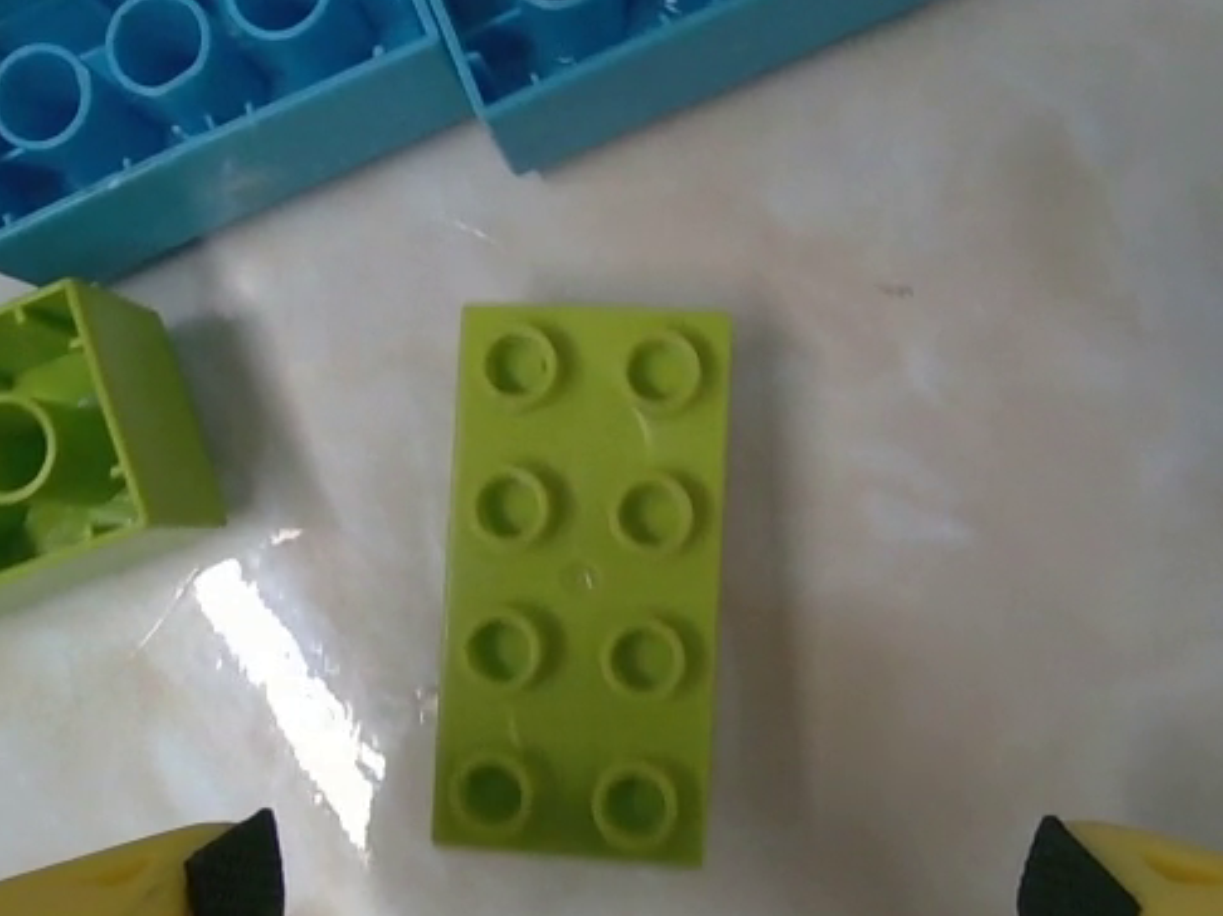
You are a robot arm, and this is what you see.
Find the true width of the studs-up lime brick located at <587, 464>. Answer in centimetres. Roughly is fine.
Probably around 3 cm.
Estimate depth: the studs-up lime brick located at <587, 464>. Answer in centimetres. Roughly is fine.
The camera is 11 cm from the studs-up lime brick located at <587, 464>.
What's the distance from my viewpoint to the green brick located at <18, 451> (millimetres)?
123 mm or so.
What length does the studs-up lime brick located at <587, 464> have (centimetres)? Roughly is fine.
About 6 cm.
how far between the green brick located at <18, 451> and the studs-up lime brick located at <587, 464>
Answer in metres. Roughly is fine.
About 0.07 m apart.
